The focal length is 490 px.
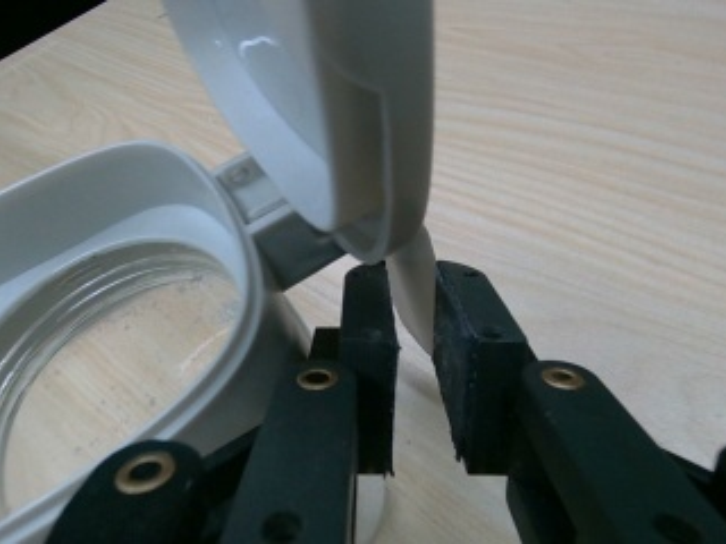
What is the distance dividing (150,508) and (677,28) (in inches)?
12.99

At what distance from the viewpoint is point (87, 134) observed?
328 millimetres

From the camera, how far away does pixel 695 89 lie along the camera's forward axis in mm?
232

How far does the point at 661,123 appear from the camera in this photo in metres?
0.22

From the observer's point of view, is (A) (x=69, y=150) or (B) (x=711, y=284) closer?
(B) (x=711, y=284)

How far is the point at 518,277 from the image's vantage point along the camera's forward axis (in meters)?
0.19

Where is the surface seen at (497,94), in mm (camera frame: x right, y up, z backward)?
(72, 95, -262)

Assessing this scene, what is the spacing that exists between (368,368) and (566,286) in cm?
13.0

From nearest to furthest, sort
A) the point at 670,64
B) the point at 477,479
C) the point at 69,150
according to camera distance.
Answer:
the point at 477,479 → the point at 670,64 → the point at 69,150

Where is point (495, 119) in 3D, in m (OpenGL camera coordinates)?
(0.067, 0.078, -0.249)

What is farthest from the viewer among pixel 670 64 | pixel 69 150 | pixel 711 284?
pixel 69 150

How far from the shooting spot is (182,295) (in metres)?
0.22

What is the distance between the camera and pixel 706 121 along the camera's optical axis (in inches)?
8.54

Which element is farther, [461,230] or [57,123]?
[57,123]

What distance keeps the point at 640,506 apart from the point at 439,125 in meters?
0.23

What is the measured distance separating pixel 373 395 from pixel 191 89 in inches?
12.70

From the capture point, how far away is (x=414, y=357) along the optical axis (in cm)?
17.6

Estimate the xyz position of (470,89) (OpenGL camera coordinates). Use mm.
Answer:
(59, 100, -269)

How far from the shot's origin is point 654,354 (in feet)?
0.52

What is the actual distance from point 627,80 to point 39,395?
0.31 meters

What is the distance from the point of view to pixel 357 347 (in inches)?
2.89

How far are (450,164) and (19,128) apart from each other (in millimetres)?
319

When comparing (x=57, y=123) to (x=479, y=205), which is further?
(x=57, y=123)
